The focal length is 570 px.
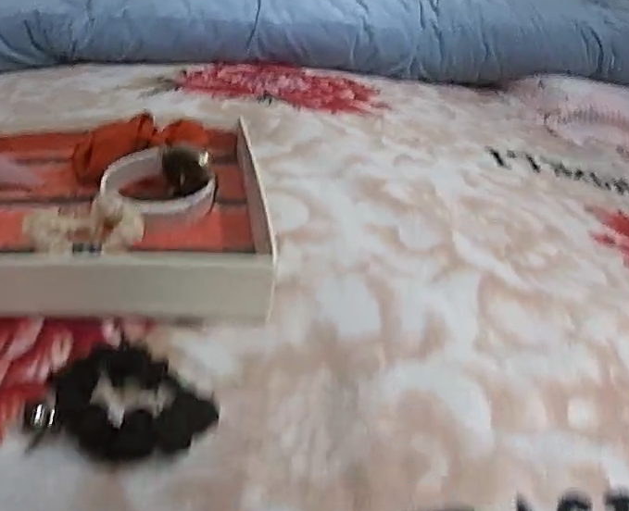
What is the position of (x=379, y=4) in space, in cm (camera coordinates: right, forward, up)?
(11.8, 83.1, 39.4)

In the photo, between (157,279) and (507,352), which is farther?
(507,352)

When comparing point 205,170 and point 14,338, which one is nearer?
point 14,338

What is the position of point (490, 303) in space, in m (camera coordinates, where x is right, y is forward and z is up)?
(0.100, 0.312, -0.023)

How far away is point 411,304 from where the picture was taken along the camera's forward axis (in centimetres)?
29.7

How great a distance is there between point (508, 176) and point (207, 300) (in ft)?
1.194

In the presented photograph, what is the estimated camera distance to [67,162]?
1.391 feet

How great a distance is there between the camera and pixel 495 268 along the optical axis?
0.348 m

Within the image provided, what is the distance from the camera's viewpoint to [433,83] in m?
0.873

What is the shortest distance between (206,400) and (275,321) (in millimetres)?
76

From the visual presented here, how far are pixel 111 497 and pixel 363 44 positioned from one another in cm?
77.3

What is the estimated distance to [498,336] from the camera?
0.285m

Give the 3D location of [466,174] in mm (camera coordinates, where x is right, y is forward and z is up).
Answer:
(137, 497, 76)

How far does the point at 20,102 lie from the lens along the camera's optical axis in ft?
1.921

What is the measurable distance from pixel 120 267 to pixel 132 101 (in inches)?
15.67

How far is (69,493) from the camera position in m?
0.171

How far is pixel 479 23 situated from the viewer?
0.823m

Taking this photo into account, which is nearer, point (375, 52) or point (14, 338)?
point (14, 338)

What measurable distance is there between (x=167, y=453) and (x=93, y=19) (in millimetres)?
744

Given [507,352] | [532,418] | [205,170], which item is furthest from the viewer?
[205,170]

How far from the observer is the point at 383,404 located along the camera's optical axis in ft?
0.752

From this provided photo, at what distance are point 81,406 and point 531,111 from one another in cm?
80.6

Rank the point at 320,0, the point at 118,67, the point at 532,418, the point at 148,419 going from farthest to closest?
the point at 320,0 > the point at 118,67 > the point at 532,418 > the point at 148,419
